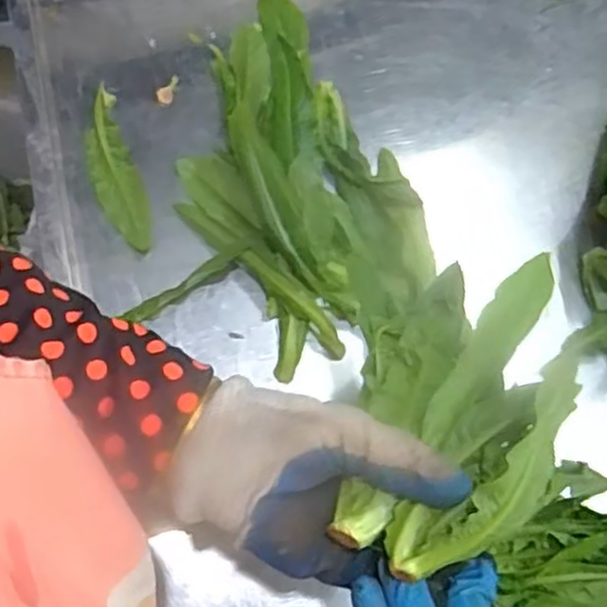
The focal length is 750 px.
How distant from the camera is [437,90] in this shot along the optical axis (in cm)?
62.8

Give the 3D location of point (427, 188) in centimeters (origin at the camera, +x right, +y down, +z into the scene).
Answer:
(9.8, -9.0, 59.8)

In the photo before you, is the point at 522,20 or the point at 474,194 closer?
the point at 474,194

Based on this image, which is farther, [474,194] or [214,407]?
[474,194]

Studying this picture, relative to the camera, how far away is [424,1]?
2.173ft

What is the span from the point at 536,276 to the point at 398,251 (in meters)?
0.171

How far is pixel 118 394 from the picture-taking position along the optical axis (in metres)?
0.339

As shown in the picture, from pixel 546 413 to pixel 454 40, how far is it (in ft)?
1.335

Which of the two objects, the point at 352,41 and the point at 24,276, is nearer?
the point at 24,276

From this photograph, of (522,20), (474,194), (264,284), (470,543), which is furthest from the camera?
(522,20)

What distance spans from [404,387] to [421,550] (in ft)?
0.264

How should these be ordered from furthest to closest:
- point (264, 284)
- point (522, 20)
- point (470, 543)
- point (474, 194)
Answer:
1. point (522, 20)
2. point (474, 194)
3. point (264, 284)
4. point (470, 543)

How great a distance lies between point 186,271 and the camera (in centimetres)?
56.1

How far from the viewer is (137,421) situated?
336 mm

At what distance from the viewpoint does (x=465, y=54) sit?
0.642 meters

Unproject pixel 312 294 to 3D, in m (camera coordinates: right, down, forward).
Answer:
(0.007, -0.007, 0.540)

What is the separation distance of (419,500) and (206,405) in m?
0.105

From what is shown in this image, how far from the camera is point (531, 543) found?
0.470 metres

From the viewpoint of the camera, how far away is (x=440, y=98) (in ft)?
2.050

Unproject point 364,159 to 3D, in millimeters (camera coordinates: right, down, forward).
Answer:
(47, -111, 584)

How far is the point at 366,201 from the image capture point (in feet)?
1.916

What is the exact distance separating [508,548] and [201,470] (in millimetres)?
238

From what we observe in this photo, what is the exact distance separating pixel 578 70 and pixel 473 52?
3.56 inches
